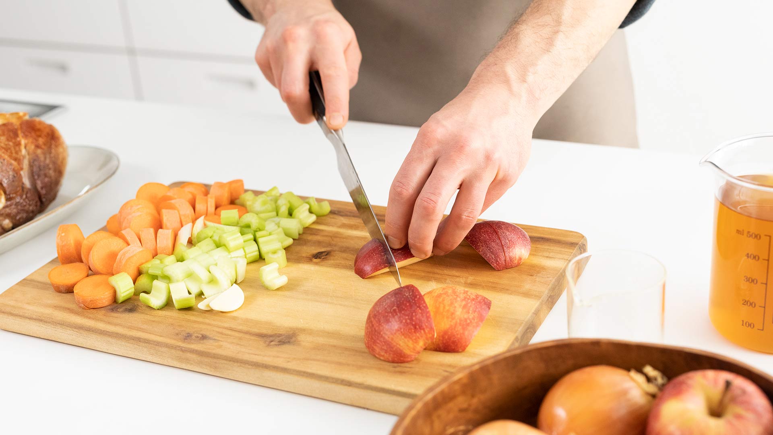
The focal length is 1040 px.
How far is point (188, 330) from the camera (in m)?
0.973
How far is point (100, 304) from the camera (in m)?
1.022
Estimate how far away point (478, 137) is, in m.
0.983
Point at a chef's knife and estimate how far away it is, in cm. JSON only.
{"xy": [348, 172], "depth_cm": 107.1}
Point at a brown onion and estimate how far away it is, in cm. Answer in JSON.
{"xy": [596, 404], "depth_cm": 68.4}
